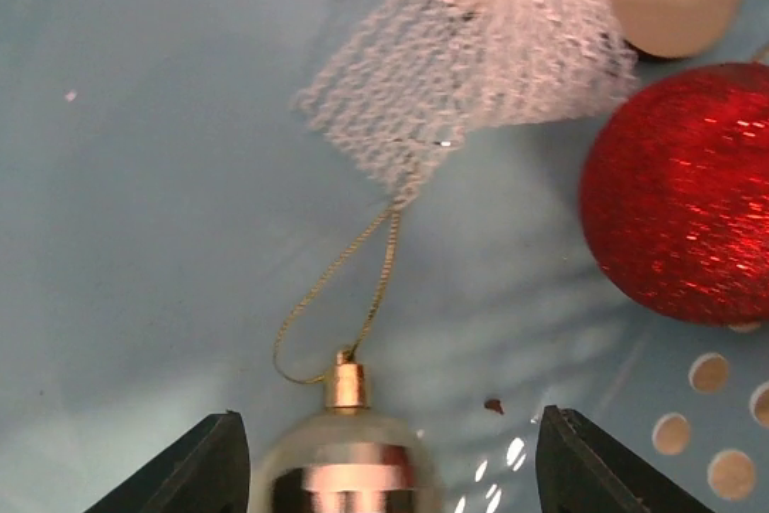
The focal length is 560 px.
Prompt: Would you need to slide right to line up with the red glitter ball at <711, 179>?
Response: Yep

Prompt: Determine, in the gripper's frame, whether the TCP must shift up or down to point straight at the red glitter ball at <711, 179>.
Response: Up

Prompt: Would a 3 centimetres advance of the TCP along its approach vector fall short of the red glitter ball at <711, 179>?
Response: Nope

